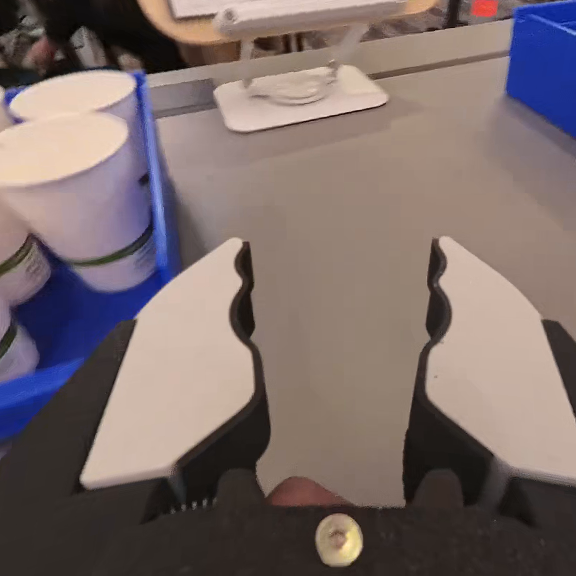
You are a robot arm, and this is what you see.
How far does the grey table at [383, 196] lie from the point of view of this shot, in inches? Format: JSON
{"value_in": 14.8}
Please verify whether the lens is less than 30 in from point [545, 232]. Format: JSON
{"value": true}
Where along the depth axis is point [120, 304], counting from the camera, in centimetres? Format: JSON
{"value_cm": 32.4}
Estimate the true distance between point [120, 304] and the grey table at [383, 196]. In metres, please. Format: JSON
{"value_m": 0.251}
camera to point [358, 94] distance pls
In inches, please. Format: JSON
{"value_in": 20.9}
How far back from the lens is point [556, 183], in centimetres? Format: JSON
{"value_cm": 35.7}
